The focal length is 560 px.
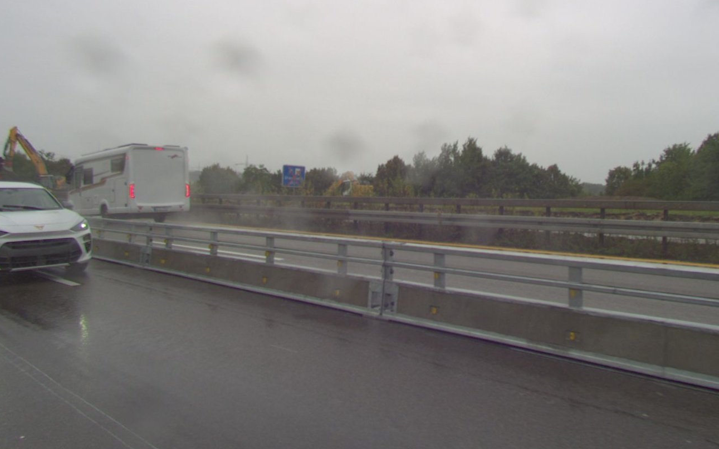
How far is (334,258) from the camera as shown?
37.8 feet

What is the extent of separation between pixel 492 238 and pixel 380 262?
14.4ft

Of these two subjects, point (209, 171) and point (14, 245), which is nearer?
point (14, 245)

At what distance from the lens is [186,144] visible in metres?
19.8

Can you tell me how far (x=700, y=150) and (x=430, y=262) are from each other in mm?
57632

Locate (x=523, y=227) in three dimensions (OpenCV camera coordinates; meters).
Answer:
(3.95, 0.06, 13.14)

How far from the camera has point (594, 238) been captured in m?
12.3

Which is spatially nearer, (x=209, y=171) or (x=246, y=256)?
(x=246, y=256)

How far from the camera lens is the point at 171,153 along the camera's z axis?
63.9 ft

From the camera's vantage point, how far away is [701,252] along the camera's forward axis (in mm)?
10727

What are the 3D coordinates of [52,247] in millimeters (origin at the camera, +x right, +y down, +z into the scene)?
(-5678, 398, 10825)

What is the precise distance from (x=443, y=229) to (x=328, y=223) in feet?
15.1

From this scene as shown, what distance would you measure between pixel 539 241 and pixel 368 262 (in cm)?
501

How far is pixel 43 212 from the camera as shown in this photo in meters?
11.0

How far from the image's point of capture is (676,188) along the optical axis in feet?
206

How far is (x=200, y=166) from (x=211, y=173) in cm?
45

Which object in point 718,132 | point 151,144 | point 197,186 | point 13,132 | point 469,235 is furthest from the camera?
point 13,132

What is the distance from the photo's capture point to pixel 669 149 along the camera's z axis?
70.3 metres

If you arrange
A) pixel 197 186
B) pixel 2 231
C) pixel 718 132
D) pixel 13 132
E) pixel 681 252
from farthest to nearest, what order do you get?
pixel 13 132 > pixel 718 132 > pixel 197 186 > pixel 681 252 > pixel 2 231

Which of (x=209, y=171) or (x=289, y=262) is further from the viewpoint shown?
(x=209, y=171)

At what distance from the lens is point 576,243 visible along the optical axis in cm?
1206

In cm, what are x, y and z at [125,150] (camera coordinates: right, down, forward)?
(-832, -260, 2036)

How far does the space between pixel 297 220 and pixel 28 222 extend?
1033cm
